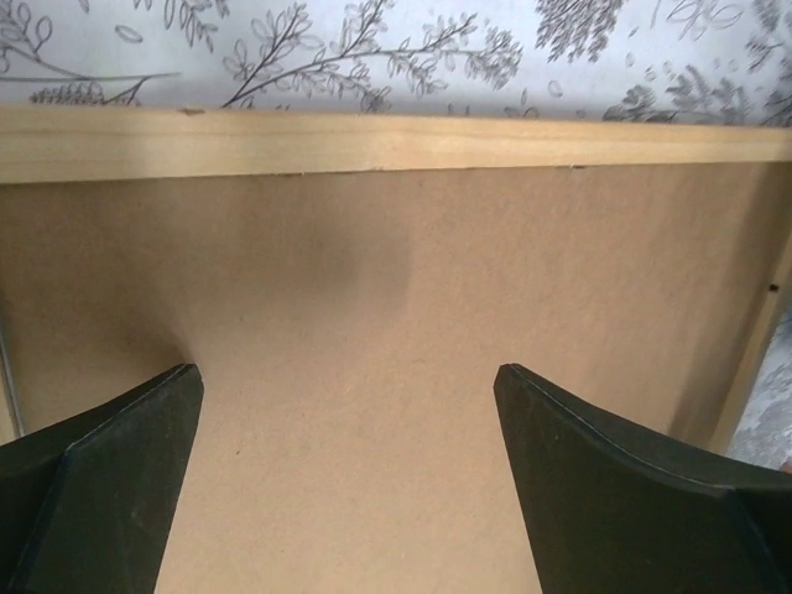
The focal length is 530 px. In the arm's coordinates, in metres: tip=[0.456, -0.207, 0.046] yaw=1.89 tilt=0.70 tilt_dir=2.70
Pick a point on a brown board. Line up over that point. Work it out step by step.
Brown board: pixel (349, 290)
Spot straight below the gripper: (308, 333)
Offset right in the image ≈ 0.015 m
Offset up in the image ≈ 0.012 m
Image right, in the arm's axes = (cos(yaw), sin(yaw)) = (cos(1.89), sin(1.89)) = (-0.314, 0.949)
Image up, in the arm's axes = (-sin(yaw), cos(yaw)) = (-0.949, -0.314)
Move = offset right × image right + offset up × image up = 0.015 × (-0.314, 0.949) + 0.012 × (-0.949, -0.314) = (-0.016, 0.010) m
Goal = tip + move = (0.456, -0.207) + (-0.016, 0.010) = (0.440, -0.197) m
Length of the move = √((-0.016)² + 0.010²) = 0.019 m
Lined up before the move (within 0.02 m)? 0.019 < 0.02, so yes
